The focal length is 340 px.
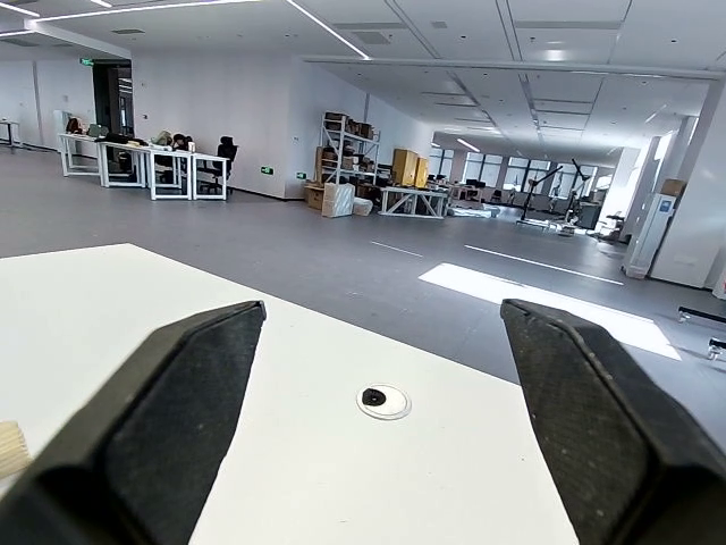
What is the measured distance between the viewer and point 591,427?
0.06m

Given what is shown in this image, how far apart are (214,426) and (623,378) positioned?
0.269 feet

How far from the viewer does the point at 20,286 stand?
1.578 ft

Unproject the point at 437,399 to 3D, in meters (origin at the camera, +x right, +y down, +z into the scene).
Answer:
(0.065, 0.120, 0.376)

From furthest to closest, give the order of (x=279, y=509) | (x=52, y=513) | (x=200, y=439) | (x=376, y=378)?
1. (x=376, y=378)
2. (x=279, y=509)
3. (x=200, y=439)
4. (x=52, y=513)

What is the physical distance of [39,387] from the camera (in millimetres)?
314

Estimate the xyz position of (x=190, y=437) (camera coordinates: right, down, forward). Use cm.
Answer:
(-3.7, 3.0, 6.9)

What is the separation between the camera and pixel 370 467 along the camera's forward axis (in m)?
0.28

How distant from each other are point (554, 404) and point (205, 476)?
7.6cm

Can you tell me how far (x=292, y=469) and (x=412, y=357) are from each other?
0.22m

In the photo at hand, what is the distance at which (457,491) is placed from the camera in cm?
27.2

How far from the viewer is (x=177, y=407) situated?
2.57 inches

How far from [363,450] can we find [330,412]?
0.180ft

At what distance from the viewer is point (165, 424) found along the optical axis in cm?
6.3

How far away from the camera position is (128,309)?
1.542ft

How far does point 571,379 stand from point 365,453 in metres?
0.26

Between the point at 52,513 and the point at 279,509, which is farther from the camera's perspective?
the point at 279,509

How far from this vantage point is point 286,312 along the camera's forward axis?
52.4 centimetres

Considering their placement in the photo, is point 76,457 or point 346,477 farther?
point 346,477

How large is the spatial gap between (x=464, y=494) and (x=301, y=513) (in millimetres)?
125

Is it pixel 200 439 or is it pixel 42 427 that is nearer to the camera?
pixel 200 439

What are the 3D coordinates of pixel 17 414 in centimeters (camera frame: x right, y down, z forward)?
(-29.7, 10.3, 27.9)

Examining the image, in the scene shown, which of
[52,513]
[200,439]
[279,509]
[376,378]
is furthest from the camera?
[376,378]
